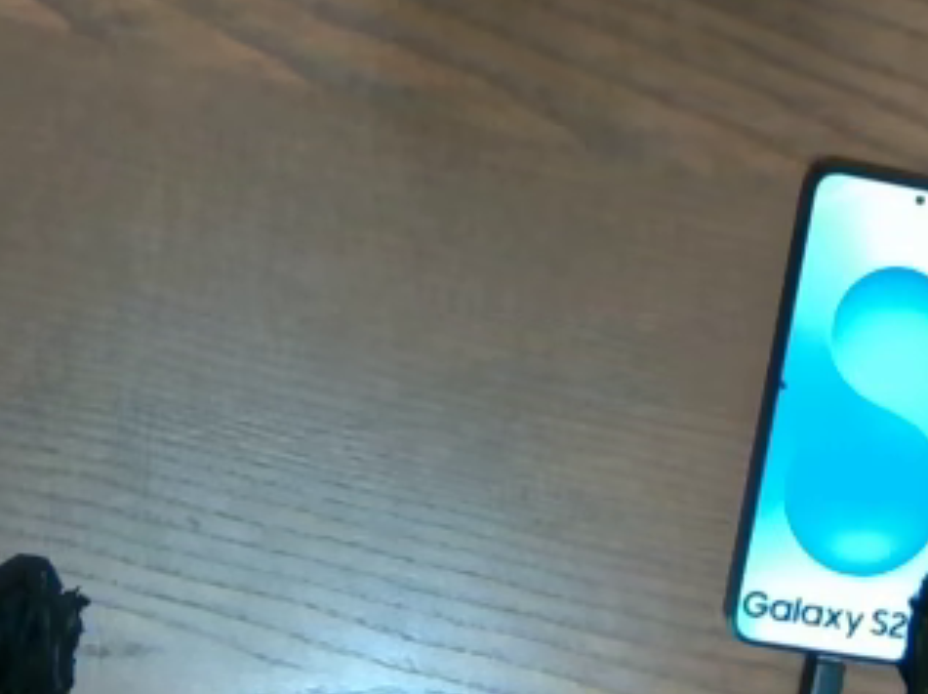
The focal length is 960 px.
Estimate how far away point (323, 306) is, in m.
0.296
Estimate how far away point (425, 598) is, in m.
0.301
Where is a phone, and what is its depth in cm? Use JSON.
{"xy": [906, 238], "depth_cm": 30.8}
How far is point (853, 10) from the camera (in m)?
0.313
